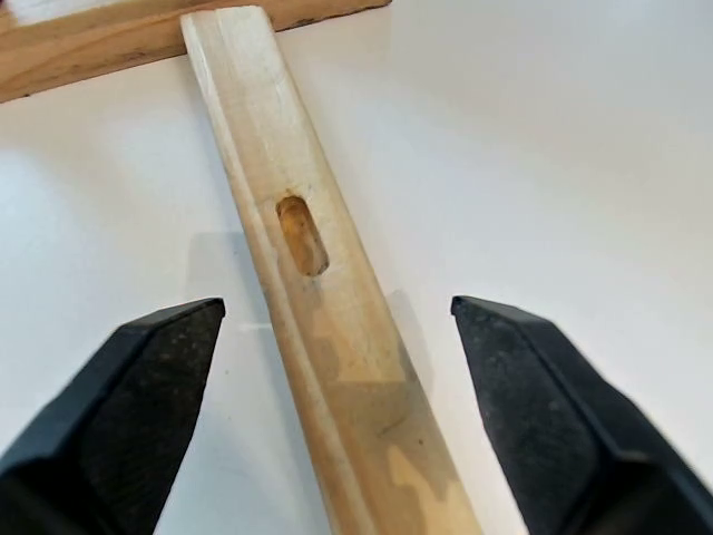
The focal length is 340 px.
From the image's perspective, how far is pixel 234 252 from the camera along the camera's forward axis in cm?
13.7

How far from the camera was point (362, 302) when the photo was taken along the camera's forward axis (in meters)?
0.11

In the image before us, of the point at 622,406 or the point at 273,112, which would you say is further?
the point at 273,112

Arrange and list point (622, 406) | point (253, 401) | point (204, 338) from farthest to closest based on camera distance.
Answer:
point (253, 401) → point (204, 338) → point (622, 406)

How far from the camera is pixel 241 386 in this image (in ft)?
0.39

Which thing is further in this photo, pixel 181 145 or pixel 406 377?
pixel 181 145

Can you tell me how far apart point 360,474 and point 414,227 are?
0.10m

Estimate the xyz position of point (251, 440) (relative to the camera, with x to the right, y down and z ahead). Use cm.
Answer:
(-3.3, 5.2, 11.3)

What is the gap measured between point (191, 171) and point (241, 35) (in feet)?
0.20

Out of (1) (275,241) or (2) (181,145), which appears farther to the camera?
(2) (181,145)

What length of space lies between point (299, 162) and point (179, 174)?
59 millimetres

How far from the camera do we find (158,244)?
5.33 inches

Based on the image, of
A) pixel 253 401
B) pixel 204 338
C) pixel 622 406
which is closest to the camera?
pixel 622 406

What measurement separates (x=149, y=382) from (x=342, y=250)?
2.67 inches

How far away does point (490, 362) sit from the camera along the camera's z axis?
0.08 metres

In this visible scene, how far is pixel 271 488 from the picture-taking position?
0.11 meters

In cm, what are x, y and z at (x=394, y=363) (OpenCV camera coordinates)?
(1.3, 2.4, 10.3)

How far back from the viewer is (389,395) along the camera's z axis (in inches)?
3.91

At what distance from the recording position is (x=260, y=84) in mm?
138

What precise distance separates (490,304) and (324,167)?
3.04 inches

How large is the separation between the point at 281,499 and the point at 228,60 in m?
0.17

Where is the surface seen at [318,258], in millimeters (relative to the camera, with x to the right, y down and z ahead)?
(-11, -10, 117)

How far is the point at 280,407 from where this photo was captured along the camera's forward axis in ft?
0.39
